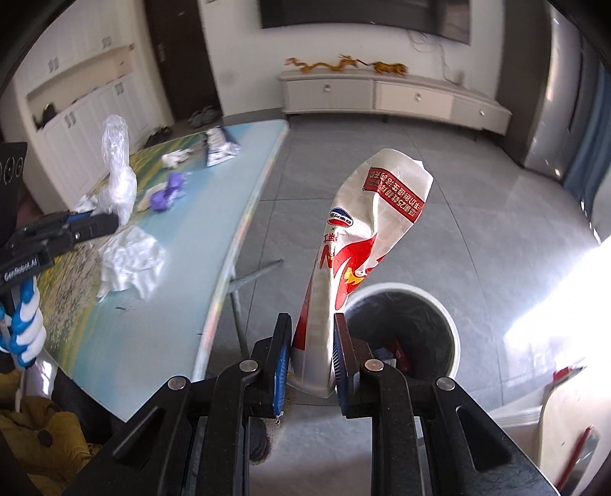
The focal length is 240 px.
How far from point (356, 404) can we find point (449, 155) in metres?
1.599

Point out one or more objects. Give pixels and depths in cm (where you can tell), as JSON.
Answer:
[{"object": "bag", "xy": [115, 172]}, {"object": "TV cabinet", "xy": [393, 95], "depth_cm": 123.9}]

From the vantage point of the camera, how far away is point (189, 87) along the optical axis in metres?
1.860

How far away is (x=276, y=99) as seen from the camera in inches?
61.20

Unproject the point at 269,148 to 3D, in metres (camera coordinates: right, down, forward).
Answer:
(-0.072, -0.193, 0.373)

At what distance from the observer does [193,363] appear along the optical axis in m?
0.168

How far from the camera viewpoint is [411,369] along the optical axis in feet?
1.476

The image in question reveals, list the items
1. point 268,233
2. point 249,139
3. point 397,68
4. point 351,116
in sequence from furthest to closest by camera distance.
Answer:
point 351,116 > point 397,68 > point 268,233 > point 249,139

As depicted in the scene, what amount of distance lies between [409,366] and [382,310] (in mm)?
156

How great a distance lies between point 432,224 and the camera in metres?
0.853

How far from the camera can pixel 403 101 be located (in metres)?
1.262

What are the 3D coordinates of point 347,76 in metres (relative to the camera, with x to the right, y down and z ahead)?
(0.239, -1.186, 1.172)

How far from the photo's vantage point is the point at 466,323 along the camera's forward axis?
598 millimetres

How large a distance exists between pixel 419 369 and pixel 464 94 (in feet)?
5.874

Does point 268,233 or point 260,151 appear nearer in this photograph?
point 260,151

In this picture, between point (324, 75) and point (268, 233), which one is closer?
point (268, 233)

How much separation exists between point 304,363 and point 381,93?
1.699m

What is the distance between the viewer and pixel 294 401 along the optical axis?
20.55 inches
